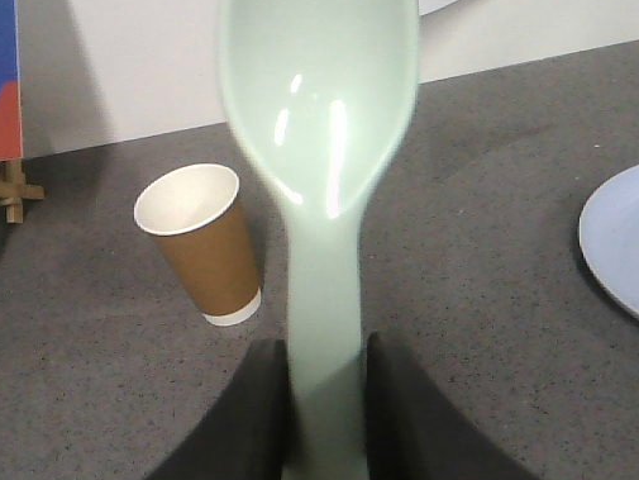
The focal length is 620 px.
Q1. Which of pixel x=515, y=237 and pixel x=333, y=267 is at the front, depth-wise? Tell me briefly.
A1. Closer: pixel x=333, y=267

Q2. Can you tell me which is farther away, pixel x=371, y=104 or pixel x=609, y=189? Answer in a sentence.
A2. The more distant is pixel x=609, y=189.

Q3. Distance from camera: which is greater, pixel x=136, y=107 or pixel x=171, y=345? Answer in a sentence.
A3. Pixel x=136, y=107 sits farther back.

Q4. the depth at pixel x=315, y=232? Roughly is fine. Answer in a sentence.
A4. I'd estimate 0.12 m.

